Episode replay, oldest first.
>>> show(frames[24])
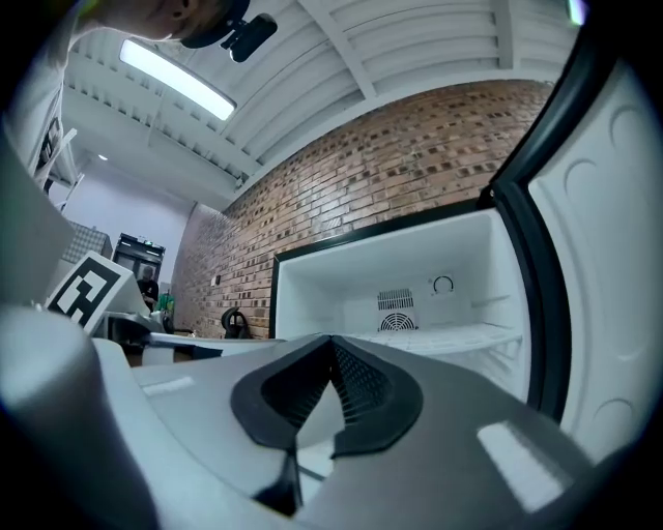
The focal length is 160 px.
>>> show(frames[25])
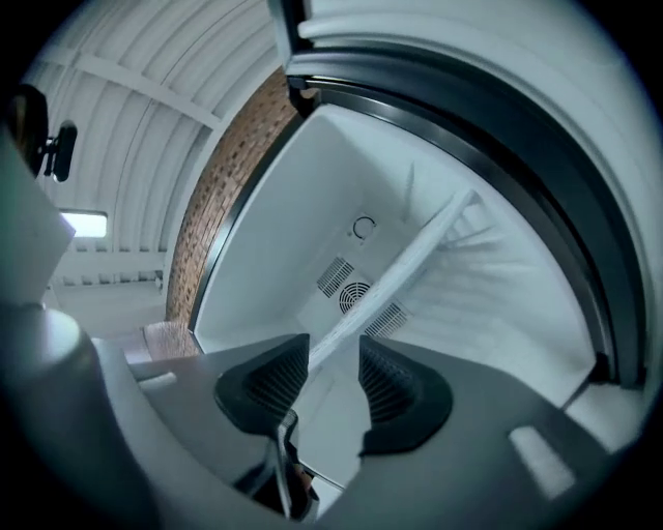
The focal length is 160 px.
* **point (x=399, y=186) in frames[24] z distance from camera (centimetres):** 62
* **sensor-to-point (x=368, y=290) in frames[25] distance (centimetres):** 29
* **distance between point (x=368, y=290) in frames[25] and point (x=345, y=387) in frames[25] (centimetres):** 23
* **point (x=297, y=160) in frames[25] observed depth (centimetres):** 14
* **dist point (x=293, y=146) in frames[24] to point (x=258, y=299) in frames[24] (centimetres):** 143
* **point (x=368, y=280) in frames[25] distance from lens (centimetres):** 29
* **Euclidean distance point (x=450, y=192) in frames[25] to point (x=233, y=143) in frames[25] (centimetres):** 117
